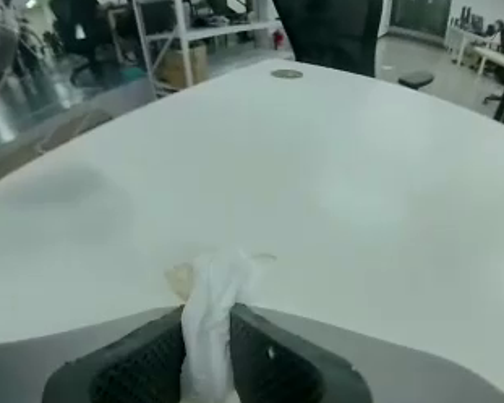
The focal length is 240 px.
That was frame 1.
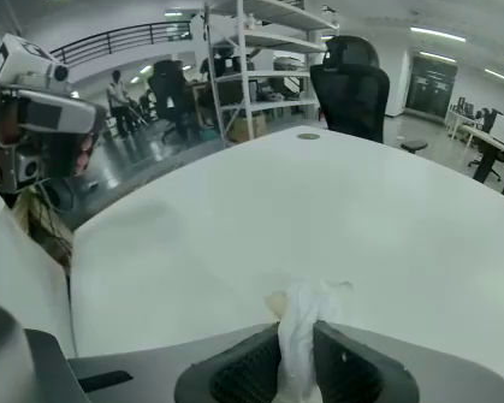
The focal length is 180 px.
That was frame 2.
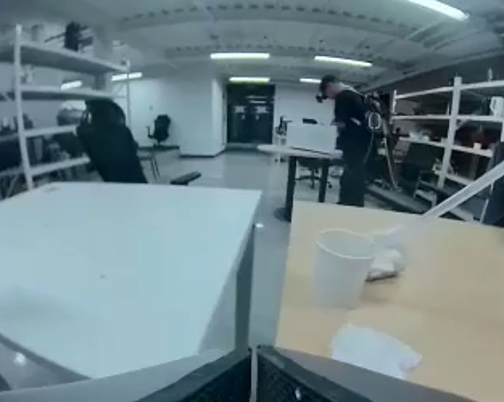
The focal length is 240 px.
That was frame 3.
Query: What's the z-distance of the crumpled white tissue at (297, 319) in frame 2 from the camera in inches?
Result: 3.0
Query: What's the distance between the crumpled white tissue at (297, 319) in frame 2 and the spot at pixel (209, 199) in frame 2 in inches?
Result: 7.8
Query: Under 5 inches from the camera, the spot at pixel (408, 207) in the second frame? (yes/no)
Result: no
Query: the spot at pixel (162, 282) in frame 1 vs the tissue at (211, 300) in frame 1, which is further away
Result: spot at pixel (162, 282) in frame 1
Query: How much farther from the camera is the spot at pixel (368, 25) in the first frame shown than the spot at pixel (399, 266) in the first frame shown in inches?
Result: 19.6
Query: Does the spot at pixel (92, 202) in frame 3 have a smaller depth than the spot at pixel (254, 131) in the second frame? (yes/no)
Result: yes
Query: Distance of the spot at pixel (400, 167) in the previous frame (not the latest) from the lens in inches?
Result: 10.0
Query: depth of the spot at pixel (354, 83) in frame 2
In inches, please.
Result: 26.3
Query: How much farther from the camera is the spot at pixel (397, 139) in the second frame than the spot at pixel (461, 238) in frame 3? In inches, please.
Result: 92.7
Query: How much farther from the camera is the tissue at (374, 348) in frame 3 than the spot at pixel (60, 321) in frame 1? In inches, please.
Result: 2.6
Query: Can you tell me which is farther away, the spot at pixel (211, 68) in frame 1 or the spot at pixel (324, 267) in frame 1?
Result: spot at pixel (211, 68) in frame 1
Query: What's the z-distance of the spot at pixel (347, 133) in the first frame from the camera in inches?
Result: 9.8
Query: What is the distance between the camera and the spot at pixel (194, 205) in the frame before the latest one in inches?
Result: 9.6
